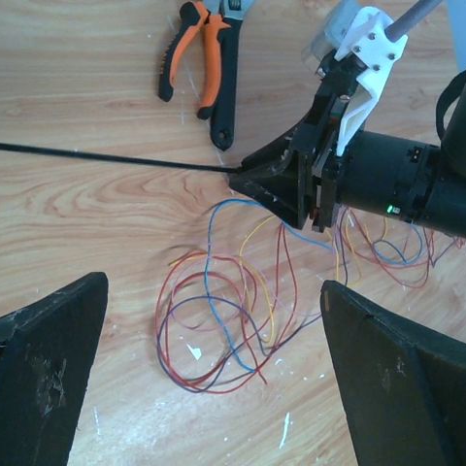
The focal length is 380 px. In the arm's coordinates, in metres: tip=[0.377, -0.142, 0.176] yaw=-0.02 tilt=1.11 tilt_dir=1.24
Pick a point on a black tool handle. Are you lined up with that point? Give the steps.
Black tool handle: at (223, 116)
Going straight down, the gripper lands at: (101, 284)
Error right in the picture ≈ 0.101 m
Error up in the picture ≈ 0.159 m
Picture right, in the arm's axes = (cos(yaw), sin(yaw)) = (cos(-0.02), sin(-0.02)) = (1.000, -0.020)
Picture up, in the arm's axes = (-sin(yaw), cos(yaw)) = (0.020, 1.000)
Move = error right × picture right + error up × picture up = 0.101 × (1.000, -0.020) + 0.159 × (0.020, 1.000) = (0.104, 0.157) m
Target = tip + move = (0.377, -0.142) + (0.104, 0.157) = (0.481, 0.015) m
Distance to move = √(0.104² + 0.157²) = 0.188 m
Lined up (within 0.02 m)? 0.188 ≥ 0.02, so no
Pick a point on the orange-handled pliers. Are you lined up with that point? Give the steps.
Orange-handled pliers: at (211, 19)
Going straight down, the gripper lands at: (101, 284)
Error right in the picture ≈ 0.075 m
Error up in the picture ≈ 0.238 m
Picture right, in the arm's axes = (cos(yaw), sin(yaw)) = (cos(-0.02), sin(-0.02)) = (1.000, -0.020)
Picture up, in the arm's axes = (-sin(yaw), cos(yaw)) = (0.020, 1.000)
Move = error right × picture right + error up × picture up = 0.075 × (1.000, -0.020) + 0.238 × (0.020, 1.000) = (0.080, 0.236) m
Target = tip + move = (0.377, -0.142) + (0.080, 0.236) = (0.457, 0.094) m
Distance to move = √(0.080² + 0.236²) = 0.249 m
Lined up (within 0.02 m)? 0.249 ≥ 0.02, so no
